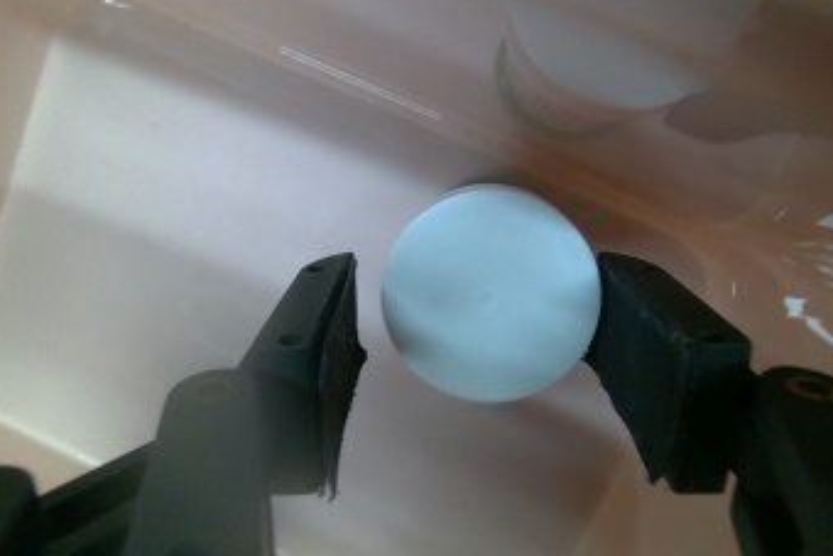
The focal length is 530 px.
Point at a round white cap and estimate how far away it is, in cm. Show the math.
Location: (491, 292)
Opposite edges: (426, 208), (556, 381)
Apparent size = sqrt((556 - 426)^2 + (381 - 208)^2) = 216 px
Actual size ≈ 3.7 cm
Distance from the camera = focal length * actual size / apparent size = 530 * 3.7 / 216 = 9.1 cm
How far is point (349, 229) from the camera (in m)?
0.155
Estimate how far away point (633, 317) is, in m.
0.083
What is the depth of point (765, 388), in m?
0.066
